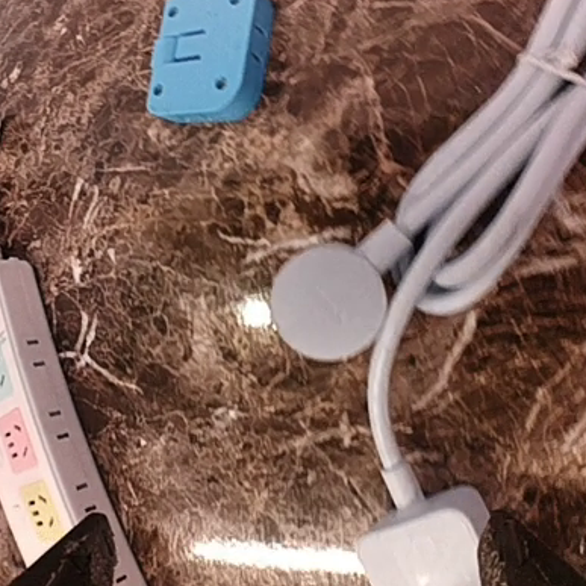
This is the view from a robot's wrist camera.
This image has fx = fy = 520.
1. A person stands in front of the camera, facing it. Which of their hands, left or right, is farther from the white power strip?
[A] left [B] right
[A]
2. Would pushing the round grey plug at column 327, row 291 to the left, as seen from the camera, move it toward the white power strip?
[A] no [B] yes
[B]
